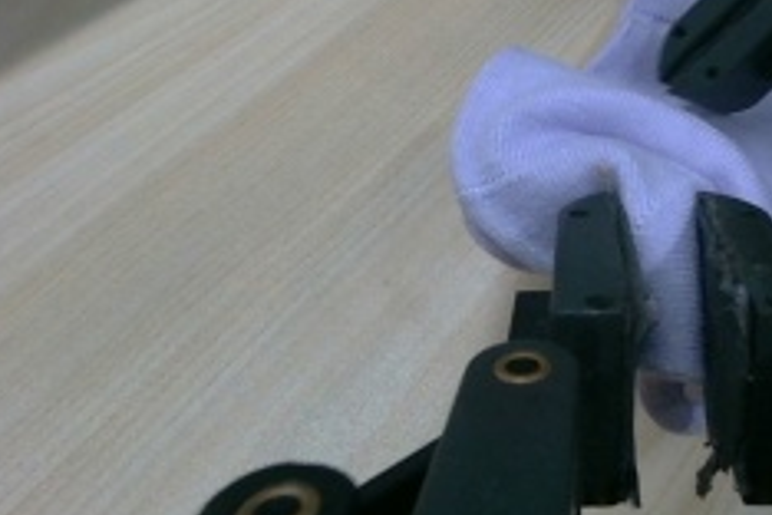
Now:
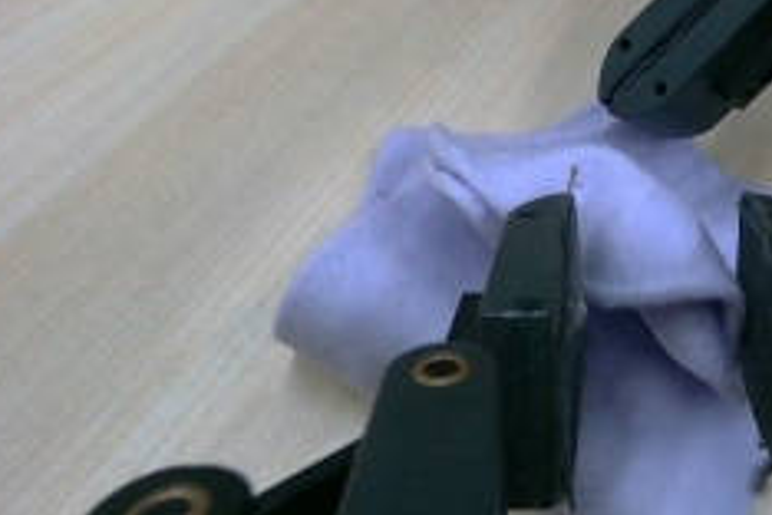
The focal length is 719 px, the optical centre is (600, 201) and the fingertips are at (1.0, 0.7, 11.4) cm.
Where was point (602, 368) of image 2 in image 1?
[753, 123]
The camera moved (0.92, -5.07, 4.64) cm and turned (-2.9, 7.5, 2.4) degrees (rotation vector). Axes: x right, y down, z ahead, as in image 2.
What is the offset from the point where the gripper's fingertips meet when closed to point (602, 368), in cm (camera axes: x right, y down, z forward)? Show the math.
Match in image 1: (753, 123)
Lens distortion: small
With the camera's turn undone = (753, 123) rotated by (2.9, -7.5, -2.4) degrees = (653, 83)
Shift in y = 83 - 368 = -285 px
Pixels from centre = 83 - 201 = -118 px
Depth = (focal length × move down - pixels from centre × move ahead) / shift = (719 × (-5.07) - (-118) × 4.64) / (-285) = (-3645.33 - (-547.52)) / (-285) = -3097.81 / (-285) = 10.9 cm
Right of the camera = (x - centre x) × depth / focal length = (602 - 600) × 10.9 / 719 = 0.0 cm
Down from the camera = (y - centre y) × depth / focal length = (368 - 201) × 10.9 / 719 = 2.5 cm
From the fingertips = (right, down, depth) - fingertips = (0.0, 2.5, 10.9) - (1.0, 0.7, 11.4) = (-1.0, 1.8, -0.5) cm
Between the fingers? maybe
